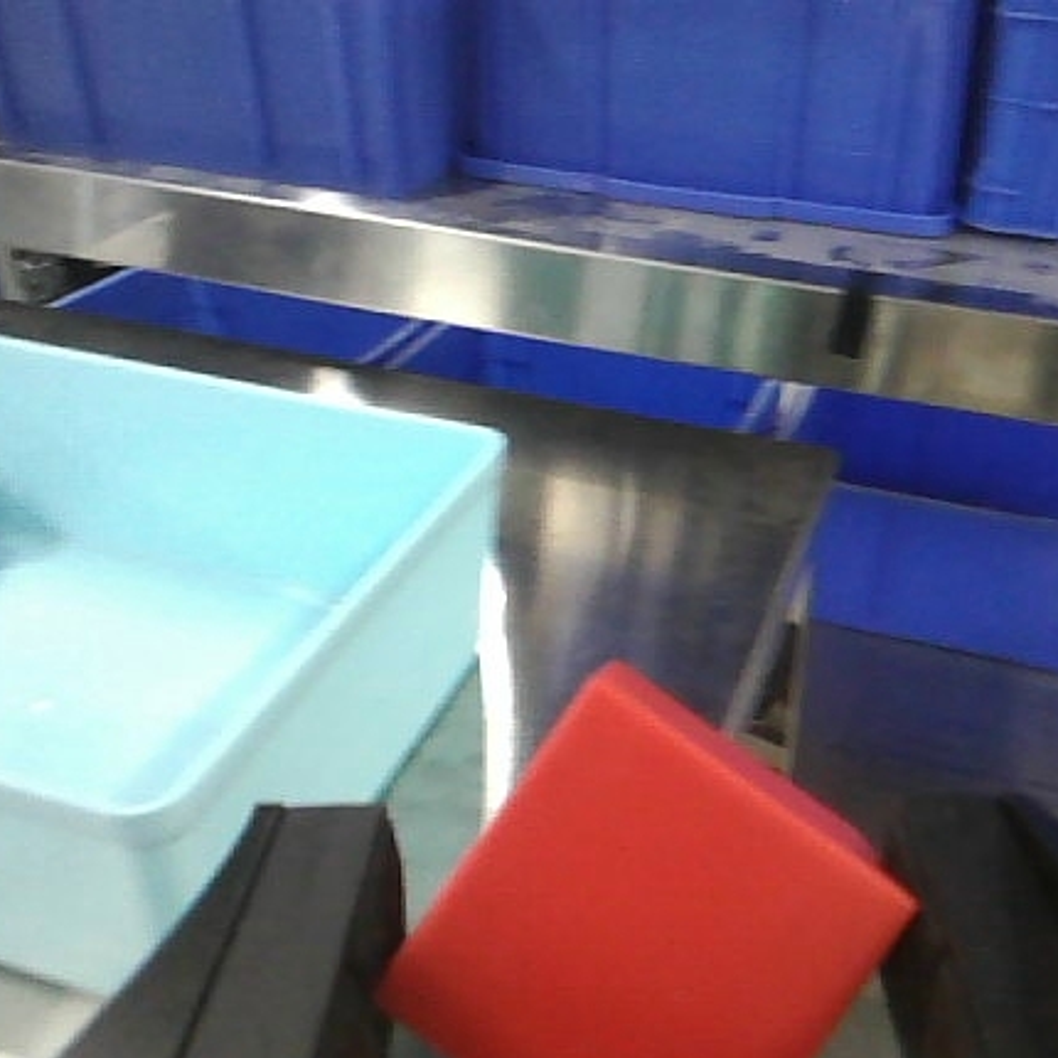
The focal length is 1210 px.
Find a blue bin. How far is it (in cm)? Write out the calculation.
Position in the image: (751, 109)
Edges: (475, 73), (962, 119)
Size in the image = √((962 - 475)² + (119 - 73)²) = 489 px
Physical size ≈ 32.6 cm
Distance = focal length · physical size / size in the image = 1210 · 32.6 / 489 = 80.7 cm
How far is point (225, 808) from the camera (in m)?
0.347
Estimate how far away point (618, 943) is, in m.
0.111
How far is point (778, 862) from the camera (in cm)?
10.9
